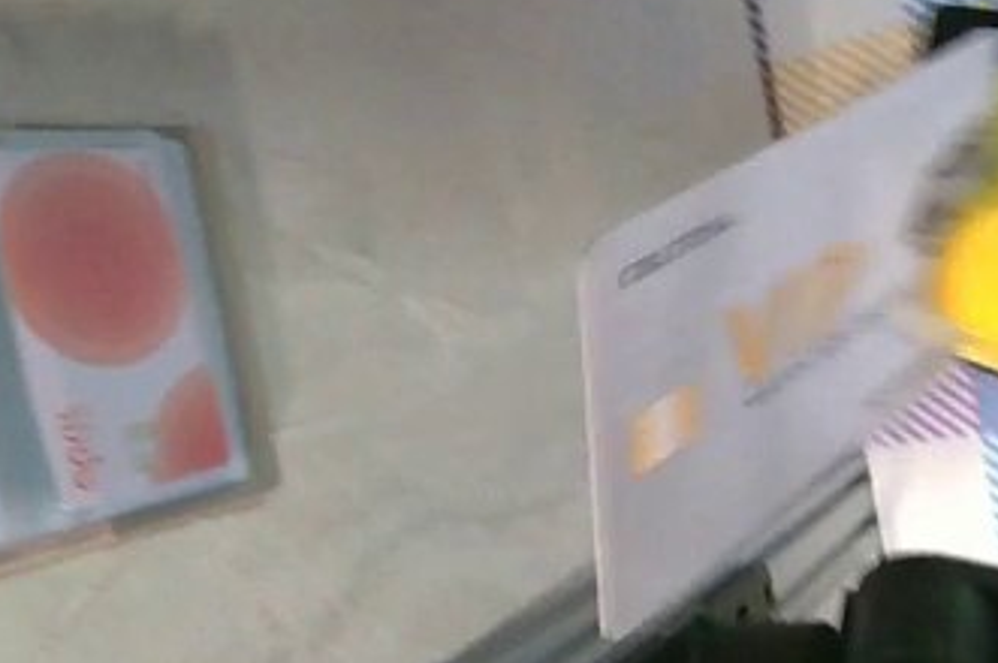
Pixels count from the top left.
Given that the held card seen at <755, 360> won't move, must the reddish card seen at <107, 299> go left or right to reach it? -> right
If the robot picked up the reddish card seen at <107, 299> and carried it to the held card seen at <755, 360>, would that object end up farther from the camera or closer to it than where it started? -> closer
